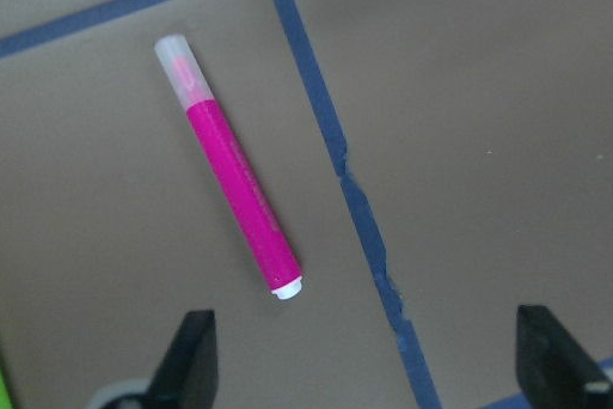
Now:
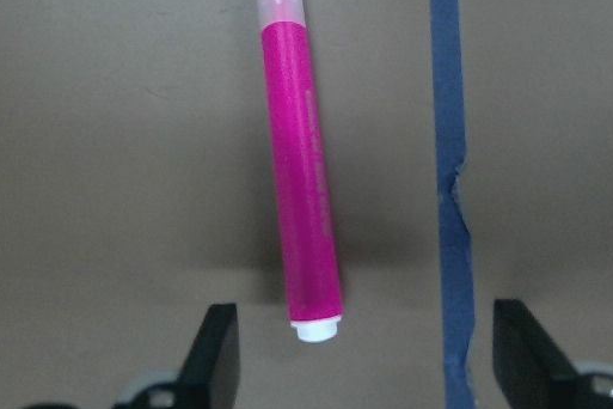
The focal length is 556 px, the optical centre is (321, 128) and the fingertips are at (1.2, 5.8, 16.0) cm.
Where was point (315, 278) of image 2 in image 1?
[277, 259]
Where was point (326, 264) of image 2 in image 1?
[282, 248]
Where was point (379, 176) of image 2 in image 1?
[296, 178]
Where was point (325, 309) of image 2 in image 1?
[290, 275]
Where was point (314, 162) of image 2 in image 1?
[252, 186]
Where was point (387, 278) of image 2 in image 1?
[323, 241]
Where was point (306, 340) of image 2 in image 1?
[284, 298]
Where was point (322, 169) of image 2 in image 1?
[258, 189]
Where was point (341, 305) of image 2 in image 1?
[299, 270]
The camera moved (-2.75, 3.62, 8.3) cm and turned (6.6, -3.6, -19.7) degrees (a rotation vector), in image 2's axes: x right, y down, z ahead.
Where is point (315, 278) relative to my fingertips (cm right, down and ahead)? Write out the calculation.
Match in image 1: (277, 259)
Lens distortion: small
Corrected for the turn = (277, 259) rotated by (-6.6, 3.6, 19.7) degrees = (257, 309)
Disparity in x = 257 - 315 = -58 px
Pixels from centre = 257 - 321 = -64 px
Depth = (focal length · move right - pixels from centre · move ahead) / disparity = (556 · (-2.75) - (-64) · 8.3) / (-58) = (-1529 - (-531.2)) / (-58) = -997.8 / (-58) = 17.2 cm
Right of the camera = (x - centre x) · depth / focal length = (315 - 321) · 17.2 / 556 = -0.2 cm
Down from the camera = (y - centre y) · depth / focal length = (278 - 128) · 17.2 / 556 = 4.6 cm
From the fingertips = (right, down, depth) - fingertips = (-0.2, 4.6, 17.2) - (1.2, 5.8, 16.0) = (-1.4, -1.2, 1.2) cm
Would the fingertips close on that exact spot? maybe
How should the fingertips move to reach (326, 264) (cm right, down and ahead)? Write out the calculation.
Match in image 1: (282, 248)
Lens distortion: small
Corrected for the turn = (282, 248) rotated by (-6.6, 3.6, 19.7) degrees = (265, 300)
Disparity in x = 265 - 326 = -61 px
Pixels from centre = 265 - 321 = -56 px
Depth = (focal length · move right - pixels from centre · move ahead) / disparity = (556 · (-2.75) - (-56) · 8.3) / (-61) = (-1529 - (-464.8)) / (-61) = -1064.2 / (-61) = 17.4 cm
Right of the camera = (x - centre x) · depth / focal length = (326 - 321) · 17.4 / 556 = 0.2 cm
Down from the camera = (y - centre y) · depth / focal length = (264 - 128) · 17.4 / 556 = 4.3 cm
From the fingertips = (right, down, depth) - fingertips = (0.2, 4.3, 17.4) - (1.2, 5.8, 16.0) = (-1.0, -1.5, 1.4) cm
Would the fingertips close on that exact spot? maybe
